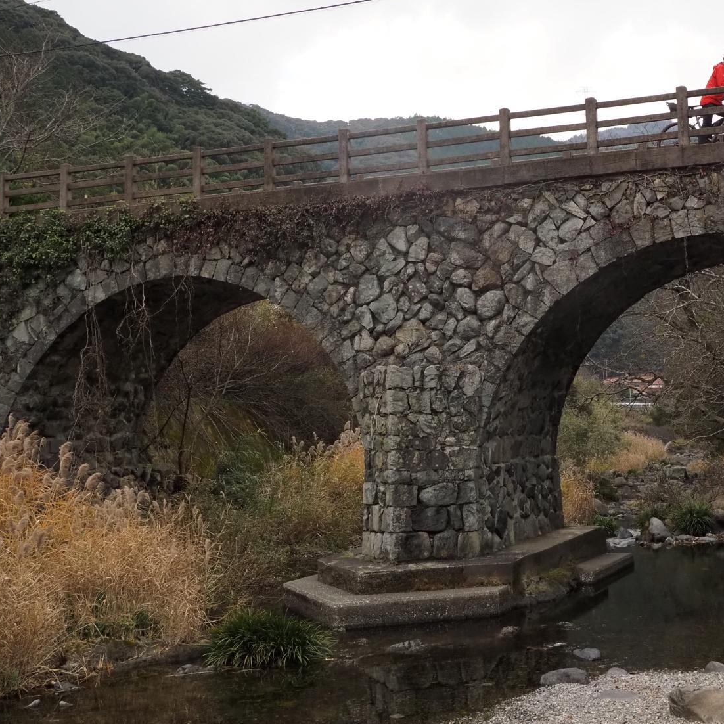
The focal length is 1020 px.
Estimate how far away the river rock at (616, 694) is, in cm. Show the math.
Edge pixels: (596, 694), (638, 695)
Actual span ≈ 34.6 cm
Span in pixels = √((638 - 596)² + (695 - 694)²) = 42 px
Distance = focal length × actual span / span in pixels = 1020 × 34.6 / 42 = 840.3 cm
